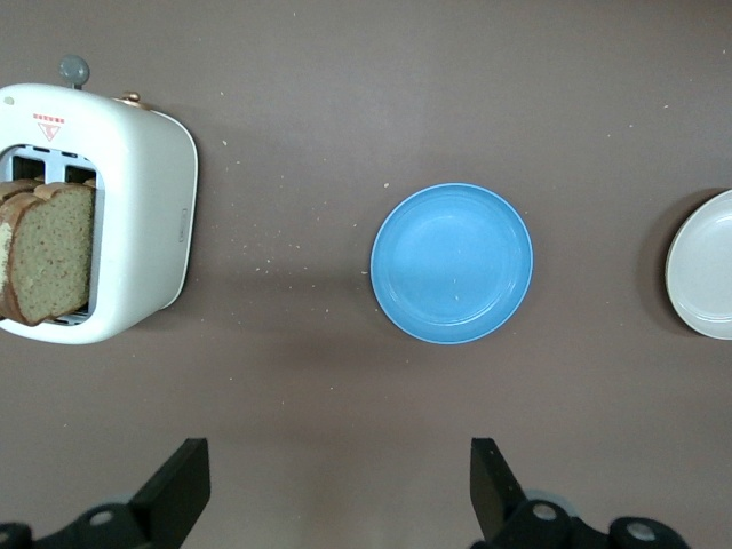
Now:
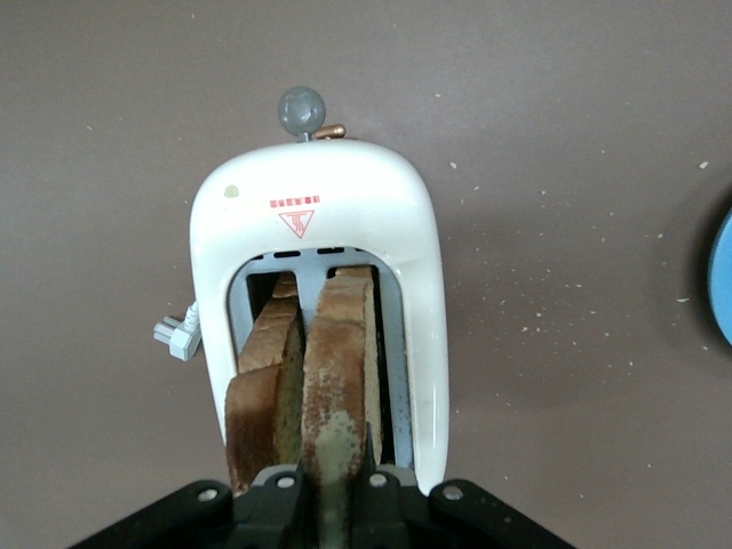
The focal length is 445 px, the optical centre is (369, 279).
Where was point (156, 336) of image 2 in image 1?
out of view
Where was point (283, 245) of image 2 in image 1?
[38, 142]
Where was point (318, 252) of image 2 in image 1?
[61, 153]
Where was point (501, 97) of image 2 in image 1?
[264, 106]
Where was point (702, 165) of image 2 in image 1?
[385, 185]
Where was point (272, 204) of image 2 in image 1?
[34, 115]
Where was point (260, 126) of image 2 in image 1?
[93, 79]
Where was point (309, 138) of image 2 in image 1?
[75, 87]
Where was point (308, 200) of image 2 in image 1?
[57, 120]
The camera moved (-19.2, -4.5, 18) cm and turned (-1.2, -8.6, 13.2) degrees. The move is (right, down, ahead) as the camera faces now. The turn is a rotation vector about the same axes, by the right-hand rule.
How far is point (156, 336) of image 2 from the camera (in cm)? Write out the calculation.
Same point in image 1: out of view, so can't triangulate
Depth ≈ 40.0 cm
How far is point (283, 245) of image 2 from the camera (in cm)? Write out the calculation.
Same point in image 1: (38, 142)
Lens distortion: small
With the camera's turn undone = (38, 142) rotated by (1.2, 8.6, -13.2) degrees = (110, 210)
Parallax in x = 110 - 283 = -173 px
Pixels from centre = 110 - 369 = -259 px
Depth = (focal length × move right - pixels from centre × move ahead) / parallax = (445 × (-19.2) - (-259) × 18) / (-173) = (-8544 - (-4662)) / (-173) = -3882 / (-173) = 22.4 cm
